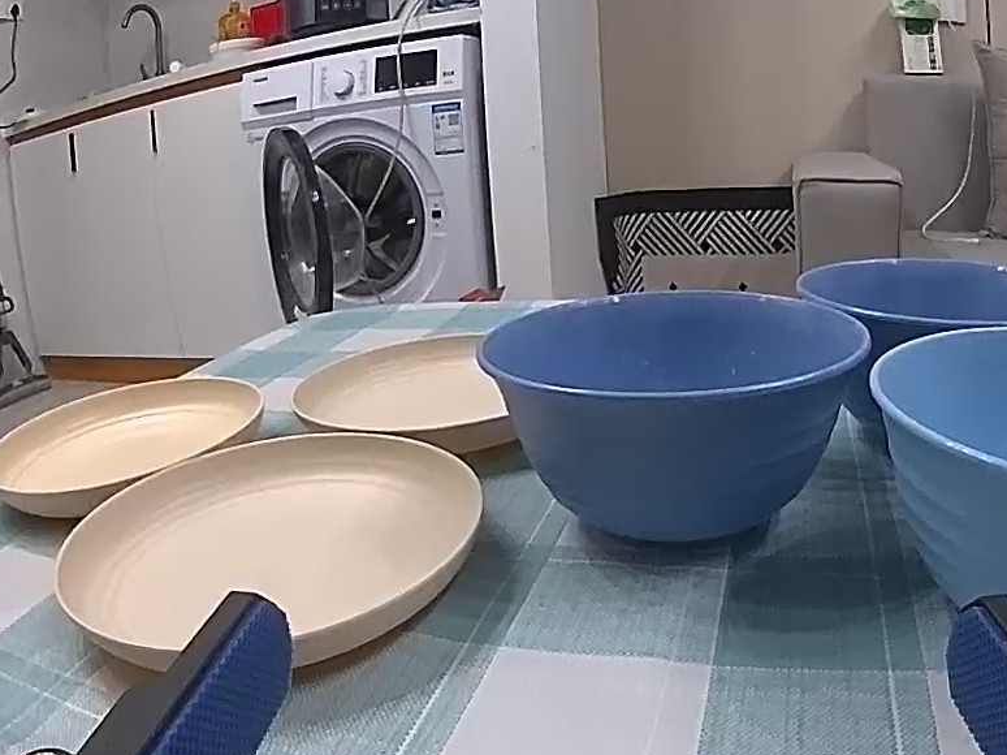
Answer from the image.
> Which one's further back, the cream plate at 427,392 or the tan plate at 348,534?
cream plate
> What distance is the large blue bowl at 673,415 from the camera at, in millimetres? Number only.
270
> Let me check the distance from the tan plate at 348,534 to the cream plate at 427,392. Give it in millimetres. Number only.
213
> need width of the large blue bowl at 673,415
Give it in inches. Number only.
4.8
